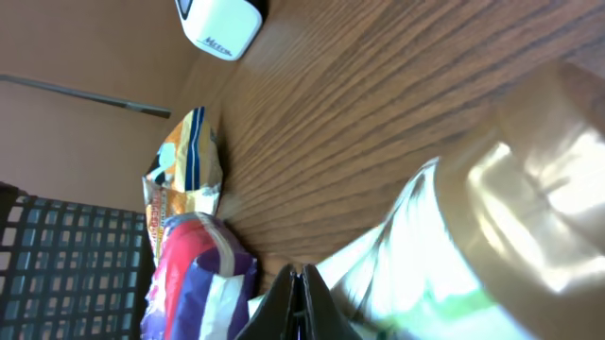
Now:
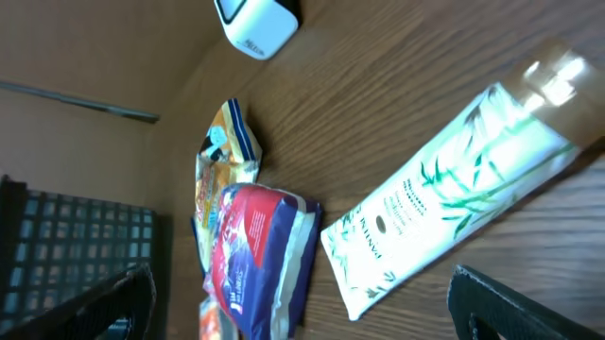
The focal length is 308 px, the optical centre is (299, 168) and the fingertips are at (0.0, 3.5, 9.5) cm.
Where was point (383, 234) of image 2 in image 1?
out of view
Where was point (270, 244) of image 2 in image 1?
[180, 316]
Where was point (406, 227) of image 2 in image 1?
out of view
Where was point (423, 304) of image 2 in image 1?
out of view
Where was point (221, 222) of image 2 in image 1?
[158, 263]
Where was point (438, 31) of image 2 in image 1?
[399, 29]
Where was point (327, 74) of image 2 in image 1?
[281, 83]
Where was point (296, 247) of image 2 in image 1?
[217, 320]
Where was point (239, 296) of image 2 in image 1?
out of view
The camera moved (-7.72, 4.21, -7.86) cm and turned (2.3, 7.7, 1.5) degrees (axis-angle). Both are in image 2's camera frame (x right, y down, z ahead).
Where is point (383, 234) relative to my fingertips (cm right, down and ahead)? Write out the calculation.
In image 1: out of view, so can't triangulate
Depth by eye ≈ 20.1 cm
Right of the camera = (x − centre x) × depth / focal length = (383 − 299) × 20.1 / 308 = 5.5 cm
Down from the camera = (y − centre y) × depth / focal length = (234 − 168) × 20.1 / 308 = 4.3 cm
Offset = (right, down, depth) − fingertips = (5.5, 4.3, 20.1) − (0.0, 3.5, 9.5) = (5.5, 0.8, 10.6) cm
Would the fingertips close on that exact spot? no
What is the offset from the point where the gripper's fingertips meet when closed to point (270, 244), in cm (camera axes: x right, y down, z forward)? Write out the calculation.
In image 1: (180, 316)
Lens distortion: small
Without the rotation = (180, 316) rotated by (-2.3, -7.7, -1.5) degrees = (131, 346)
Parallax in x = 131 − 270 = -139 px
Pixels from centre = 131 − 299 = -168 px
Depth = (focal length × move right − pixels from centre × move ahead) / parallax = (308 × (-7.72) − (-168) × (-7.86)) / (-139) = (-2377.76 − 1320.48) / (-139) = -3698.24 / (-139) = 26.6 cm
Right of the camera = (x − centre x) × depth / focal length = (270 − 299) × 26.6 / 308 = -2.5 cm
Down from the camera = (y − centre y) × depth / focal length = (244 − 168) × 26.6 / 308 = 6.6 cm
Offset = (right, down, depth) − fingertips = (-2.5, 6.6, 26.6) − (0.0, 3.5, 9.5) = (-2.5, 3.1, 17.1) cm
Would the fingertips close on that exact spot? no
